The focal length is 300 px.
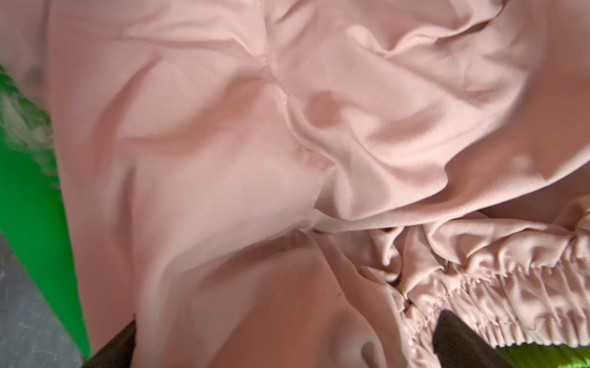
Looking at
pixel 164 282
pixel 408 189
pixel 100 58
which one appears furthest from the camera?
pixel 408 189

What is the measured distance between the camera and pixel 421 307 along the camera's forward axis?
13.1 cm

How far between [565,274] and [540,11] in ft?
0.33

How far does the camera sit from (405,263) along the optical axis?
0.14 metres

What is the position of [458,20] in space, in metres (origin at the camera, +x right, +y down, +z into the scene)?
(0.073, -0.069, 0.128)

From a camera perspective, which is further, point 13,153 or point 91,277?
point 13,153

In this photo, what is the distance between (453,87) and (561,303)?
9.1cm

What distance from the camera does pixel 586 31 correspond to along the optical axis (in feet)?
0.35

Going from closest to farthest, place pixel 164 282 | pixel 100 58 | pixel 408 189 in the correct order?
pixel 164 282 → pixel 100 58 → pixel 408 189

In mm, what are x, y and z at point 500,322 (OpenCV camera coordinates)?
(88, 55, 132)

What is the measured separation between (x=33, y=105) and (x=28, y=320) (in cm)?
16.5

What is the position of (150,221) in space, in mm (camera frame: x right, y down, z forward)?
(-38, 9, 79)

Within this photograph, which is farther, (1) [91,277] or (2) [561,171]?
(2) [561,171]

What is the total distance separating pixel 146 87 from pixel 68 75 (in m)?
0.04

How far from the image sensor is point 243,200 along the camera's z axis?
91mm

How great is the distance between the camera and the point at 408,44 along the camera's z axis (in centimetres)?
13.2

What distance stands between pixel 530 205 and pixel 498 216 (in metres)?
0.01

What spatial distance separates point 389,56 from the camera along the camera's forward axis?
13.2 centimetres

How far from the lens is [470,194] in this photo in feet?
0.42

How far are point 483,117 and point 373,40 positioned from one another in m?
0.06

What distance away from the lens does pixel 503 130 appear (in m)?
0.13

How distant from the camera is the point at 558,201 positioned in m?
0.13

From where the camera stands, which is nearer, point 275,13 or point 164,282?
point 164,282
